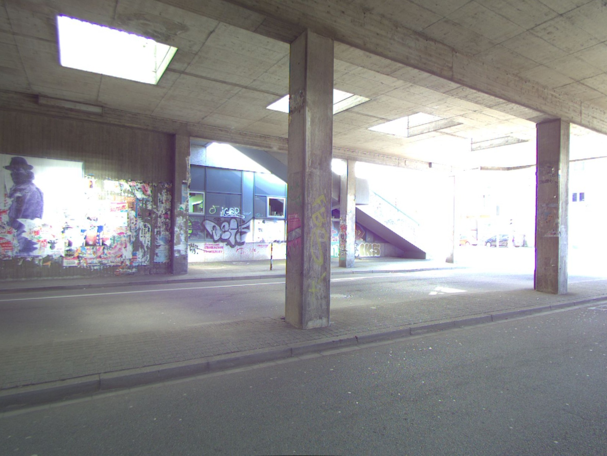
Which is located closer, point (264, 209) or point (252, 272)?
point (252, 272)

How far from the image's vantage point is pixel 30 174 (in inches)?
409

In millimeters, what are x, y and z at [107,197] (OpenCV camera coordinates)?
(-5954, -883, 11366)

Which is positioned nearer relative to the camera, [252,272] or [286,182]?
[286,182]

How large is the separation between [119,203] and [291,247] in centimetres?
835

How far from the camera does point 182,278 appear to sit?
11.3 meters

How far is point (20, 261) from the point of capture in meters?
10.3

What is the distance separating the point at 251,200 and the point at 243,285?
805 cm

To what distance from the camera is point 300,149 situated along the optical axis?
5.21 m

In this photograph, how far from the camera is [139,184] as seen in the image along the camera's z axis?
38.8ft

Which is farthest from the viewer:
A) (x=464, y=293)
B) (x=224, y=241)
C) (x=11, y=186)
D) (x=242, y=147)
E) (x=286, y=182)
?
(x=224, y=241)

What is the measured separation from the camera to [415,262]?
17.6 metres

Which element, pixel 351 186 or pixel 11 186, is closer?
pixel 11 186

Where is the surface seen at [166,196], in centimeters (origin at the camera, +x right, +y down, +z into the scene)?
(-450, -100, 1225)

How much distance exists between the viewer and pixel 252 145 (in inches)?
552

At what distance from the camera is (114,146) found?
11.5 metres

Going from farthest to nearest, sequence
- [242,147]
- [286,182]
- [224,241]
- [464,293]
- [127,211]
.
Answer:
[224,241]
[242,147]
[127,211]
[464,293]
[286,182]

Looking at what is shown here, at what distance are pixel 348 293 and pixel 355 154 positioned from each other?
28.6 feet

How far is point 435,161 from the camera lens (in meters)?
18.9

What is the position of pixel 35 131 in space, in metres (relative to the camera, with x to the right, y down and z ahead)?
(-7.48, -2.58, 10.42)

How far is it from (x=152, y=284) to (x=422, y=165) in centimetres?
1379

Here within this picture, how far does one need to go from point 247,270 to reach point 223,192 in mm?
5129

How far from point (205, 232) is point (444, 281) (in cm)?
1016
